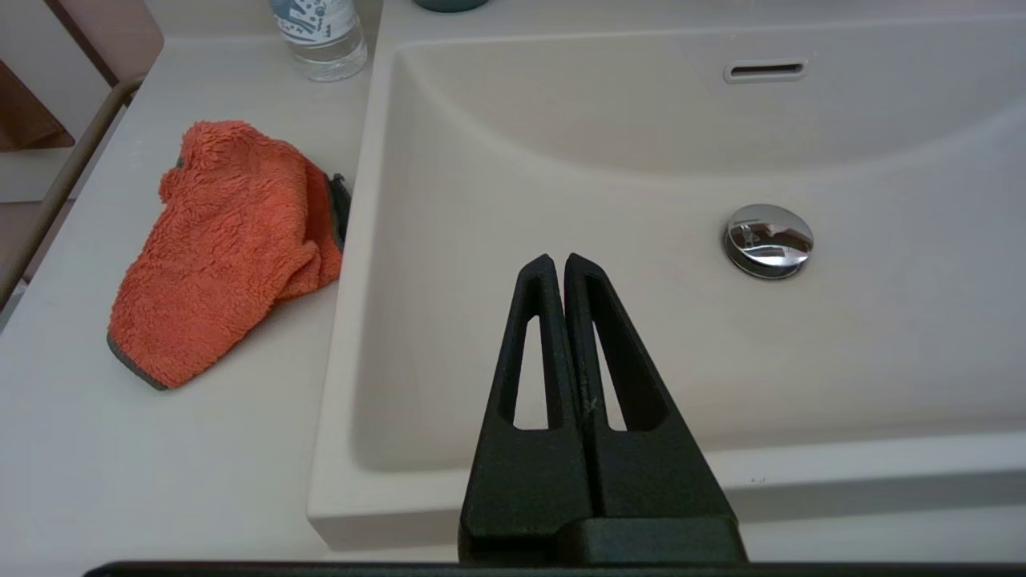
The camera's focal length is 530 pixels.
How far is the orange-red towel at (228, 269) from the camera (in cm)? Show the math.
Actual span ≈ 16.6 cm
Edges: (170, 389), (290, 144)
Span in the image = sqrt((290 - 170)^2 + (389 - 144)^2) = 273 px
Depth = focal length * actual span / span in the image = 530 * 16.6 / 273 = 32.2 cm
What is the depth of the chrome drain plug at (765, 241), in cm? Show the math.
Actual span ≈ 6.6 cm
Edges: (725, 226), (808, 257)
Span in the image = sqrt((808 - 725)^2 + (257 - 226)^2) = 89 px
Depth = focal length * actual span / span in the image = 530 * 6.6 / 89 = 39.3 cm
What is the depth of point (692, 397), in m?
0.341
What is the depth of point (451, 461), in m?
0.272
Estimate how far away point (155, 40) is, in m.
0.509
